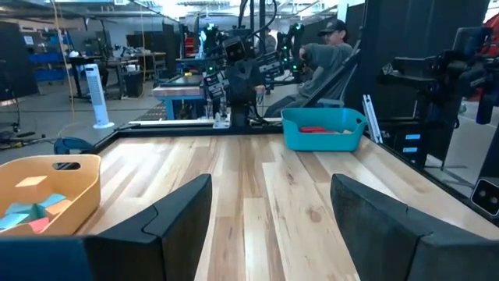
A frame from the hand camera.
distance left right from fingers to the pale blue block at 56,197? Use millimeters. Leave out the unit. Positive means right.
-306
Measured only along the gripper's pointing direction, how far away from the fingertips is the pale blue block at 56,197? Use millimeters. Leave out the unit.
230
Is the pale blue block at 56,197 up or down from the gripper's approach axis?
down
